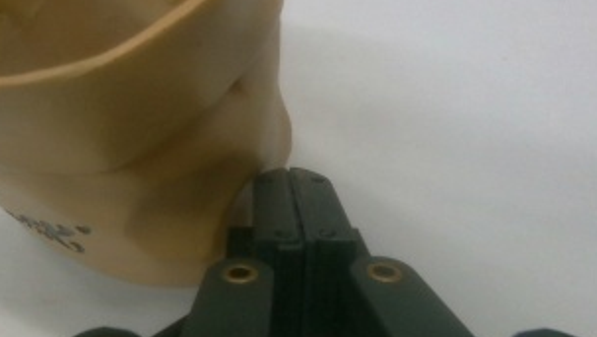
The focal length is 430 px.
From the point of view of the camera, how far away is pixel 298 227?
75 mm

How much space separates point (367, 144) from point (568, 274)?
2.46 inches

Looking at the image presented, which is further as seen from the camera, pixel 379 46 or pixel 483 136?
pixel 379 46

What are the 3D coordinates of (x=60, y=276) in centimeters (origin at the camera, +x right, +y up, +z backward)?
(-6.8, -3.1, -11.5)

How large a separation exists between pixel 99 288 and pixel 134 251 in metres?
0.049

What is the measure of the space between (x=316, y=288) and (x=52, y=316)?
8.1 centimetres

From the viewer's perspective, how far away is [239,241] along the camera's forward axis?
0.078 metres

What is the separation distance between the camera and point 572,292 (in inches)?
4.44

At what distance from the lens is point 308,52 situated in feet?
0.545

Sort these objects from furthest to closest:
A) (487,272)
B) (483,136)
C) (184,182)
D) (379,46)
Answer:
1. (379,46)
2. (483,136)
3. (487,272)
4. (184,182)

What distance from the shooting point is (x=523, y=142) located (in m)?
0.139

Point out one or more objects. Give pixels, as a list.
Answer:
- pouch [89,134]

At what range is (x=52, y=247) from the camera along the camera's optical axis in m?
0.120

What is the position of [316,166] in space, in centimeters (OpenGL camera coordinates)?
(0.5, 0.1, -13.5)

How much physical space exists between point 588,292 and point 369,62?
0.097 meters

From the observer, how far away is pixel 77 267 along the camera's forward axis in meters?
0.116

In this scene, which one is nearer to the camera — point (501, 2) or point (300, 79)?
point (300, 79)

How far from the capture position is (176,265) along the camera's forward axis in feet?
0.274
